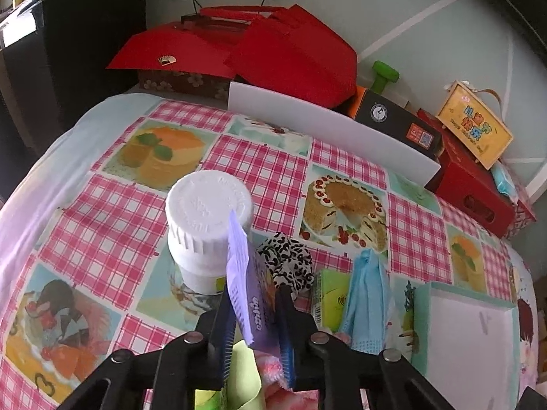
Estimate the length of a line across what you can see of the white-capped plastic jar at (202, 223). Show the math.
Physical span: about 7.0 cm
Endpoints: (179, 269), (228, 173)
Span in the image = sqrt((228 - 179)^2 + (269 - 173)^2) = 108 px
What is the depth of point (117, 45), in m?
0.377
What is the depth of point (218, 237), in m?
0.123
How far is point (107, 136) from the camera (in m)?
0.280
